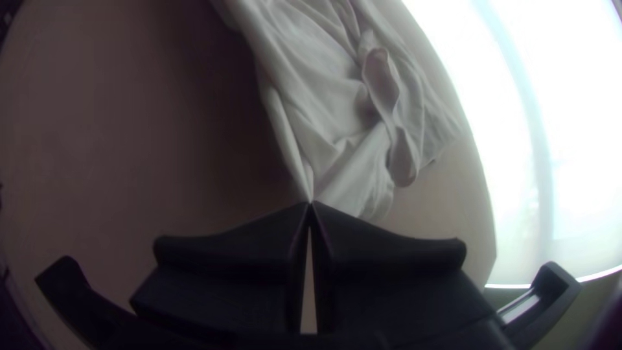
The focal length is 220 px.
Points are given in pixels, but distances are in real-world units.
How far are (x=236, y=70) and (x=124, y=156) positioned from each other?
0.389 ft

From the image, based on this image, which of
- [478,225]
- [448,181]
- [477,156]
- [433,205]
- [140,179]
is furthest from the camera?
[477,156]

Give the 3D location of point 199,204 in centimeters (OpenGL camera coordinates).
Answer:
(-7.9, -4.0, -14.1)

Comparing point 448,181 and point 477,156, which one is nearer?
point 448,181

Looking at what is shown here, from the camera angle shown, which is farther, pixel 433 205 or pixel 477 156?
pixel 477 156

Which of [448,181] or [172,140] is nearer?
[172,140]

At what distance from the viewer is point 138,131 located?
129mm

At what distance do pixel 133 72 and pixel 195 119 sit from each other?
7.5cm

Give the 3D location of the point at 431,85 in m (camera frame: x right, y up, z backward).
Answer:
(0.207, 0.109, -0.335)

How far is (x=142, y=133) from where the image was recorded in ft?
0.43

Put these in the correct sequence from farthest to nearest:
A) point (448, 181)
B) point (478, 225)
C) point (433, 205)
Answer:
point (478, 225), point (448, 181), point (433, 205)

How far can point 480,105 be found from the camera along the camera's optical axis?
0.43 m

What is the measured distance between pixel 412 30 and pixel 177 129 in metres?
0.43

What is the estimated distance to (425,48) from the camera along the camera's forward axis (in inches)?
14.46

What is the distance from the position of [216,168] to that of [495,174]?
2.024 ft

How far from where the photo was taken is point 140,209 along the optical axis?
0.12 meters

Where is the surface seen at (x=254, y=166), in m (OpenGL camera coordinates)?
(-0.043, -0.014, -0.167)

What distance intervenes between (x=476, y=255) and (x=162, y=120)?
53.8cm

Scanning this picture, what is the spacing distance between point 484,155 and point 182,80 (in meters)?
0.58

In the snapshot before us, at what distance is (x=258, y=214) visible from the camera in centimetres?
15.9

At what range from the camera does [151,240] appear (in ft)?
0.38

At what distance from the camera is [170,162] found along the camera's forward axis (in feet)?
0.45

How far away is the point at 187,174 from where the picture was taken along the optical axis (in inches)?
5.57
